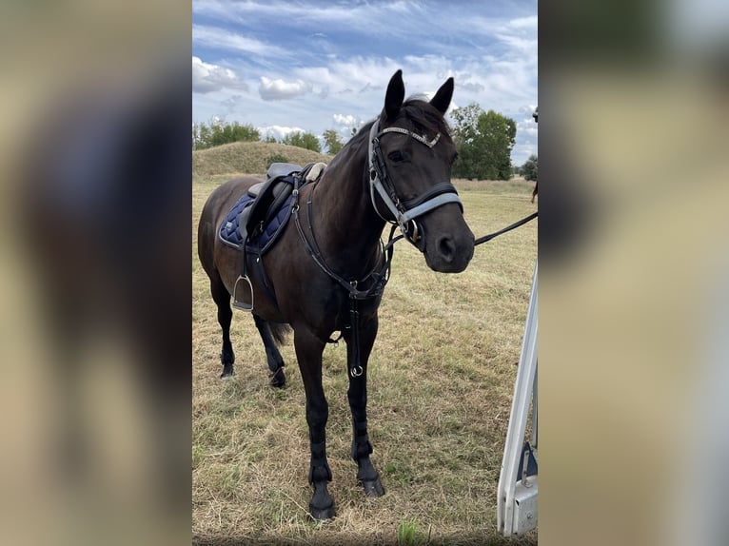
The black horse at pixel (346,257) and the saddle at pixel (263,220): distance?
2.0 feet
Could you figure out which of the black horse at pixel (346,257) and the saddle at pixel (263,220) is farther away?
the saddle
